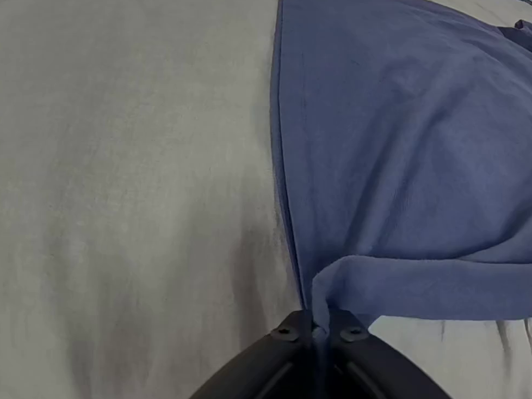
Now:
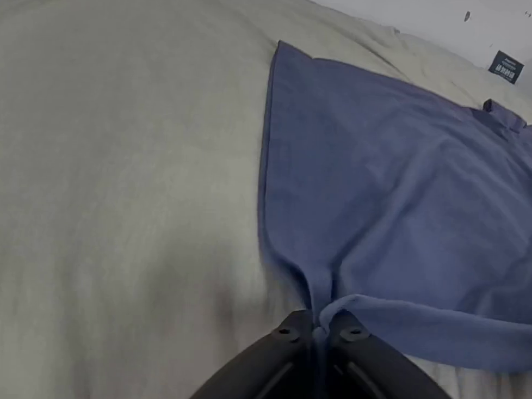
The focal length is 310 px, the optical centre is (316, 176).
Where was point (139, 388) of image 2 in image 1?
[144, 368]
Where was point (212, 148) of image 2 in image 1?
[219, 80]
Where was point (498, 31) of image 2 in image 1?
out of view
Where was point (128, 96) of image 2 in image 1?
[123, 45]
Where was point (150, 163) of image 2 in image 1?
[149, 106]
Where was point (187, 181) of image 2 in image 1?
[191, 118]
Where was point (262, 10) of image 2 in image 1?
out of view
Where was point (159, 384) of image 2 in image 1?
[167, 361]
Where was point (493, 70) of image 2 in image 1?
out of view
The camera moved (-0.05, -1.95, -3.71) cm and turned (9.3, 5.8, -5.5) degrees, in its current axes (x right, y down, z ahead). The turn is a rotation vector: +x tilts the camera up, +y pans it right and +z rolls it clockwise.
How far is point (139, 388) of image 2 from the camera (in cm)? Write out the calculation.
Same point in image 1: (144, 368)
Lens distortion: too large to triangulate
Depth ≈ 11.8 cm
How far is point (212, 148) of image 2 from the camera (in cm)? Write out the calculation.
Same point in image 1: (219, 80)
Lens distortion: too large to triangulate
Depth ≈ 25.7 cm
